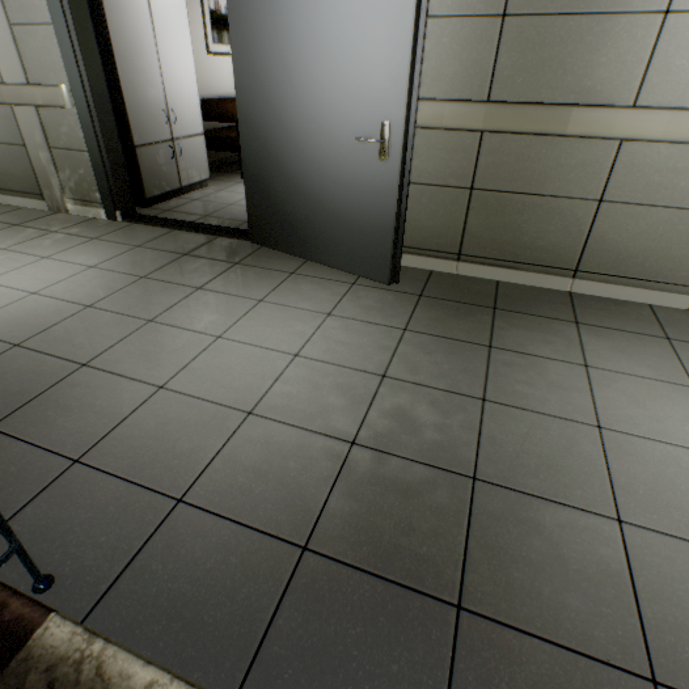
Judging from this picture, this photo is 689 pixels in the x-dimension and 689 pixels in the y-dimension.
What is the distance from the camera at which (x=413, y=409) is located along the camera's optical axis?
1984 mm

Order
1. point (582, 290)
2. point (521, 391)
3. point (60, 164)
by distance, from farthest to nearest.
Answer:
point (60, 164)
point (582, 290)
point (521, 391)

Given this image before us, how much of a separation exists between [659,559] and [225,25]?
303 inches

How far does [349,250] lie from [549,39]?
1.71 metres

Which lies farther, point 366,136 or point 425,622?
point 366,136

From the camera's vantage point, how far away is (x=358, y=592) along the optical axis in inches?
50.7

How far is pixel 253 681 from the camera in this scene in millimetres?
1093

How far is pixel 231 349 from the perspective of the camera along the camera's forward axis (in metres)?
2.35

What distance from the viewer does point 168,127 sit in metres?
4.62

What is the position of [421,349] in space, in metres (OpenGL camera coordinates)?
(0.44, -0.03, -2.41)

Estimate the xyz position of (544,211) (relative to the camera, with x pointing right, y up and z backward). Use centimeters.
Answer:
(137, 92, -290)

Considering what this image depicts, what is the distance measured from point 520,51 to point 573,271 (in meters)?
1.46

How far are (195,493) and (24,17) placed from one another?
14.4 ft

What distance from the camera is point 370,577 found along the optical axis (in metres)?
1.33

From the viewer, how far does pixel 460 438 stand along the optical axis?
6.04 feet

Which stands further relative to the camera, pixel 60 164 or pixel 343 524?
pixel 60 164

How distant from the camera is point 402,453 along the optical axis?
1755 mm

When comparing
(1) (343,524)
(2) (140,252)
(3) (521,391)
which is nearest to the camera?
(1) (343,524)

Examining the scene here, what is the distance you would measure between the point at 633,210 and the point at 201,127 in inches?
186

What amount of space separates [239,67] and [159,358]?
2.19m

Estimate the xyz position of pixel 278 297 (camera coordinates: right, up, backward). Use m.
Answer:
(-0.46, 0.32, -2.89)

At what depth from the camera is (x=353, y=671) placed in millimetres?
1122

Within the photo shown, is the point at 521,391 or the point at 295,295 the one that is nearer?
the point at 521,391
